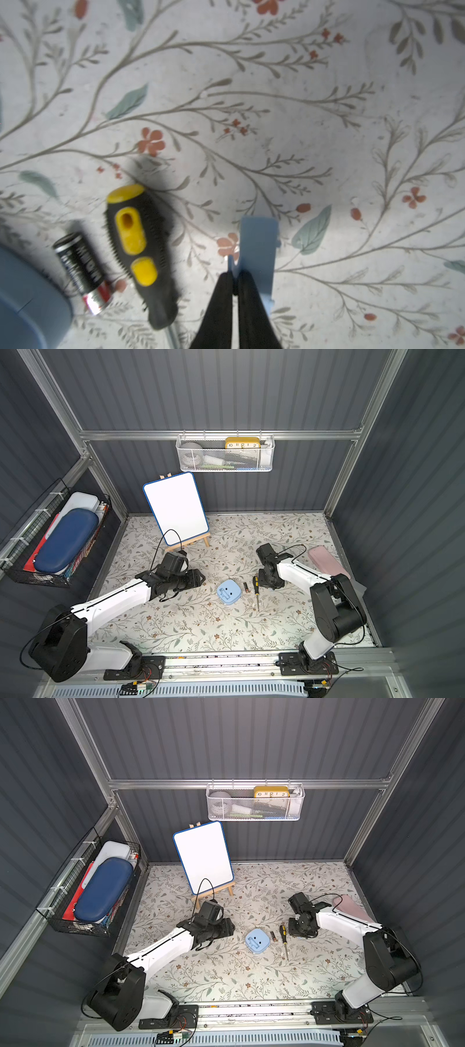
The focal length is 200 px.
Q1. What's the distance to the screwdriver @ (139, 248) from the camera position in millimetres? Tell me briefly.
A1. 100 millimeters, roughly.

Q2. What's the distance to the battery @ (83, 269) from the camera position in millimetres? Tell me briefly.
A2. 122 millimeters, roughly.

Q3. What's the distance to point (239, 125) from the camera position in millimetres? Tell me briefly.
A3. 108 millimeters, roughly.

